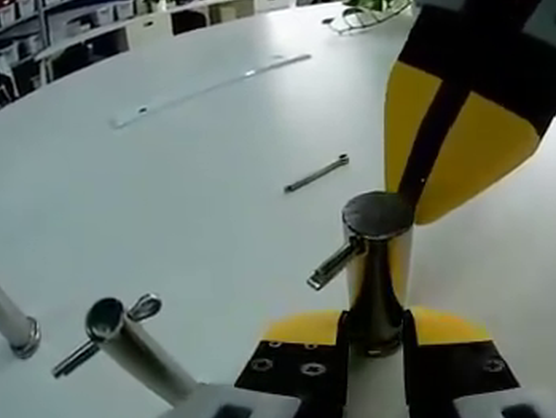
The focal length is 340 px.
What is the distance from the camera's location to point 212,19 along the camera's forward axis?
3408mm

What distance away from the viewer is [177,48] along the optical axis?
67.0cm

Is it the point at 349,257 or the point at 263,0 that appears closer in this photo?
the point at 349,257

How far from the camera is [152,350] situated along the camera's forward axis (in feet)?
0.272

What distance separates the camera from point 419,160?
0.323 feet

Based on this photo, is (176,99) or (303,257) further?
(176,99)

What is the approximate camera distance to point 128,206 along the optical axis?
0.225 m

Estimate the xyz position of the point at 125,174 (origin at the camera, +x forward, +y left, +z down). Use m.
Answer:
(0.260, 0.129, -0.023)

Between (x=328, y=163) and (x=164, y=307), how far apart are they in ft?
0.470

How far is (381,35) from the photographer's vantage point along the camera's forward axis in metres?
0.554

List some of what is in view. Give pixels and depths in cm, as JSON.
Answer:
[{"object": "upright metal pin", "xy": [379, 267], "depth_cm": 8.7}, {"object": "loose cotter pin", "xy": [317, 174], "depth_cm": 21.8}]

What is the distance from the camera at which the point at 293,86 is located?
0.364 meters

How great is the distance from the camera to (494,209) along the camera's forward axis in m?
0.166

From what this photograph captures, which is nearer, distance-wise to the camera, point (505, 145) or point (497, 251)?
point (505, 145)

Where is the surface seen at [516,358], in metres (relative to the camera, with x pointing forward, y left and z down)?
(0.100, -0.088, 0.064)

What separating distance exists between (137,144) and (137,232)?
133mm

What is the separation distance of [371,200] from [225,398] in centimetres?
6.5

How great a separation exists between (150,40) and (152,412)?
2840 millimetres
